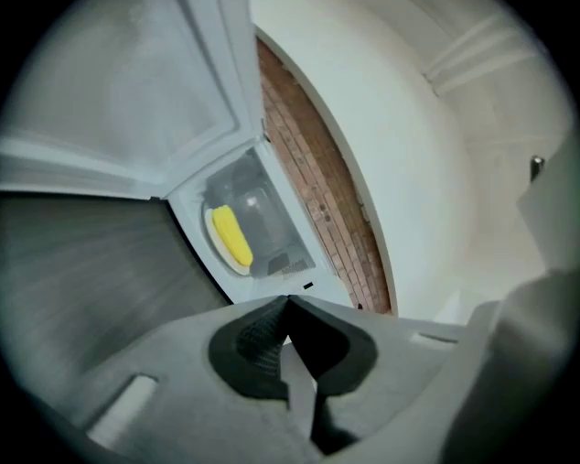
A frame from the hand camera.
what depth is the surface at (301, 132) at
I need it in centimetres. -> 67.3 cm.
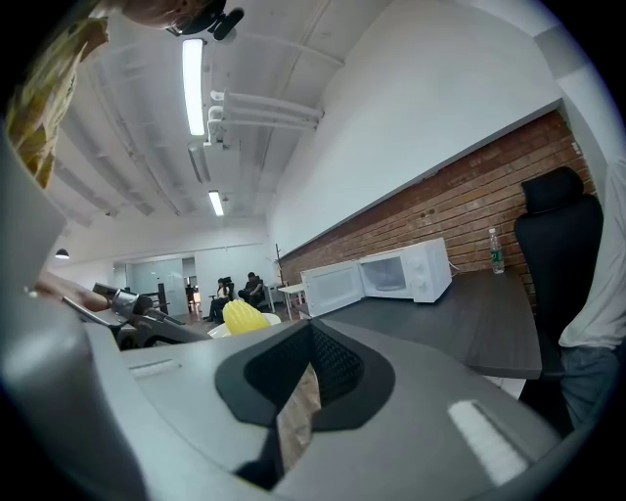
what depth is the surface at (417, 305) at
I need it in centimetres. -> 53.8 cm.
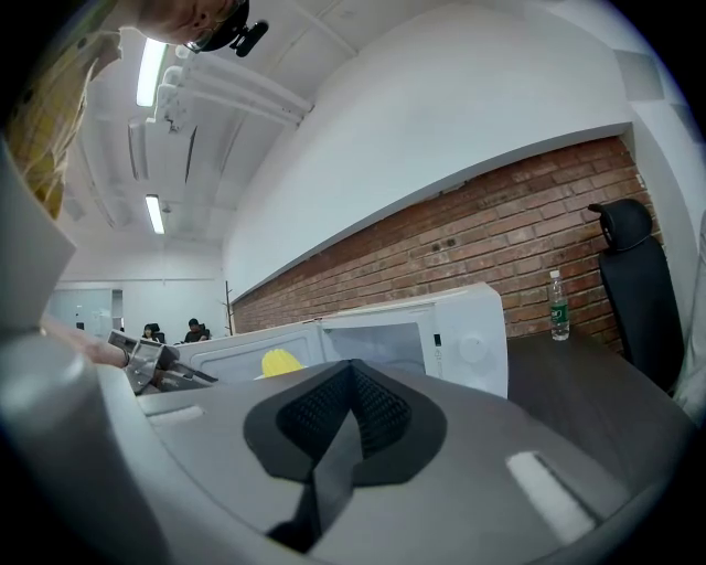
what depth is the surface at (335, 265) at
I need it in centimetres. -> 112.7 cm.
